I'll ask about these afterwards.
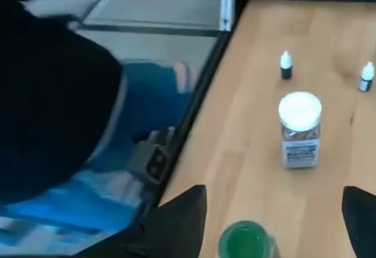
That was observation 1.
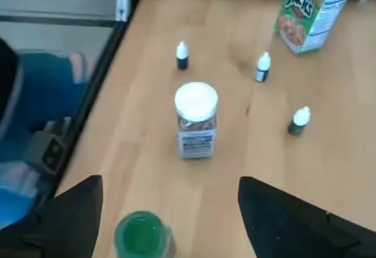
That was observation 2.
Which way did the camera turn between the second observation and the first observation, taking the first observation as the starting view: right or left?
right
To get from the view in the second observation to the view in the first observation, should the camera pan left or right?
left
